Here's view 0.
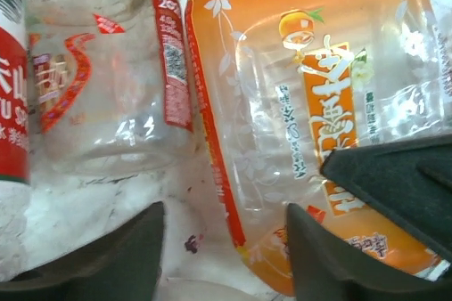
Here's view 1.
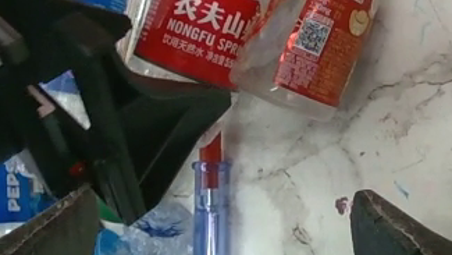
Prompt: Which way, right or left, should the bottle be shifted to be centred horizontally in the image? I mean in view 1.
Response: Left.

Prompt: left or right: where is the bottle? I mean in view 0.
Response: Left.

